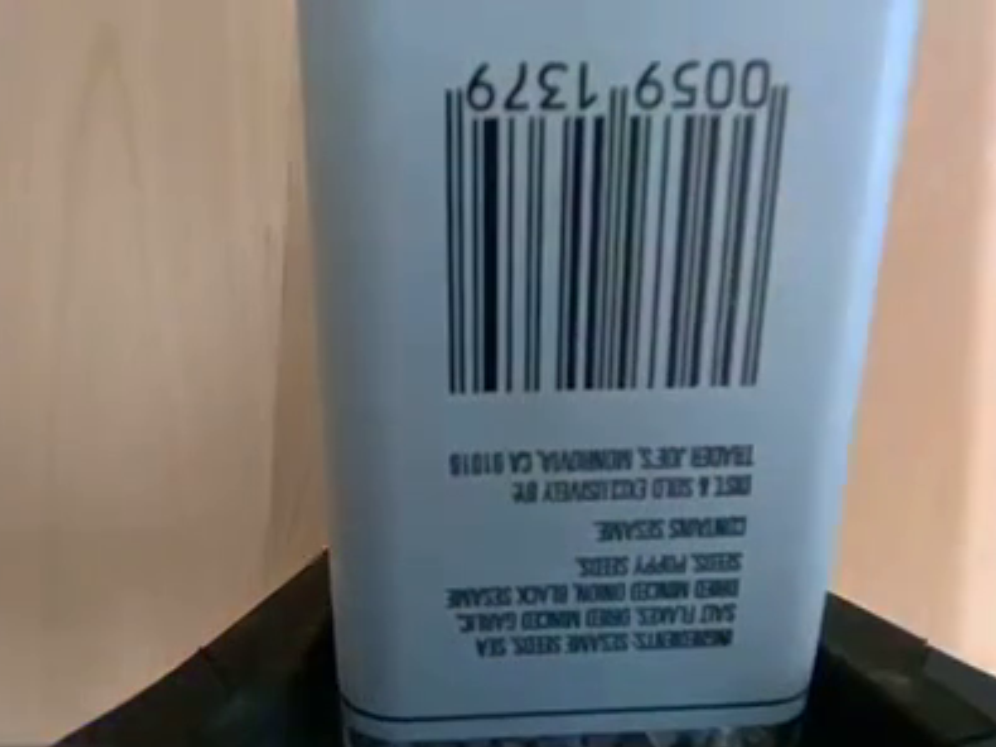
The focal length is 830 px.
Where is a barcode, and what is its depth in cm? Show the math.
Pixel: (613, 200)
Opposite edges: (446, 242), (771, 237)
Apparent span = √((771 - 446)² + (242 - 237)²) = 325 px
Actual span ≈ 2.4 cm
Distance from the camera = focal length · actual span / apparent span = 830 · 2.4 / 325 = 6.1 cm
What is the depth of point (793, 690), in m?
0.07
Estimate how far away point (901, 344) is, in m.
0.17
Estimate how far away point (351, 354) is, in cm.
6.3
